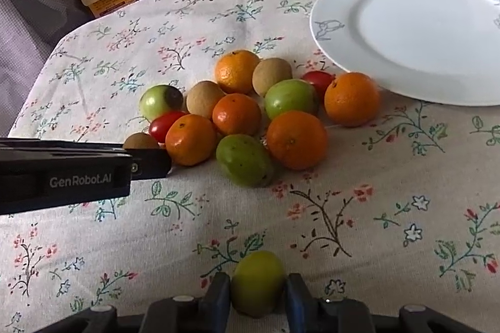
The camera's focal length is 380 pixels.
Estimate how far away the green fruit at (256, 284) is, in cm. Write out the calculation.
Actual size ≈ 2.6 cm
Opposite edges: (247, 314), (268, 251)
Size in pixels = √((268 − 247)² + (314 − 251)²) = 66 px
Distance from the camera = focal length × actual size ÷ size in pixels = 380 × 2.6 ÷ 66 = 15.0 cm
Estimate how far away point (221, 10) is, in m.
0.347
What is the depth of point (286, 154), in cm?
19.9
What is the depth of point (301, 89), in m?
0.216
